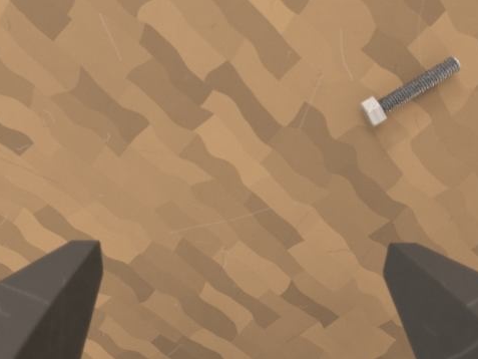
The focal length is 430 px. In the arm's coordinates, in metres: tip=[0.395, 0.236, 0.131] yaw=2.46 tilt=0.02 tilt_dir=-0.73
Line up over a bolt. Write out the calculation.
Bolt: pixel (408, 91)
Spot straight below the gripper: (234, 135)
Error right in the picture ~ 0.080 m
Error up in the picture ~ 0.026 m
Picture right, in the arm's axes = (cos(yaw), sin(yaw)) = (cos(2.46), sin(2.46)) = (-0.777, 0.630)
Picture up, in the arm's axes = (-sin(yaw), cos(yaw)) = (-0.630, -0.777)
Move = error right * picture right + error up * picture up = 0.080 * (-0.777, 0.630) + 0.026 * (-0.630, -0.777) = (-0.079, 0.030) m
Target = tip + move = (0.395, 0.236) + (-0.079, 0.030) = (0.316, 0.266) m
Distance to move = sqrt((-0.079)**2 + 0.030**2) = 0.085 m
Already lined up (within 0.02 m)? 0.085 >= 0.02, so no
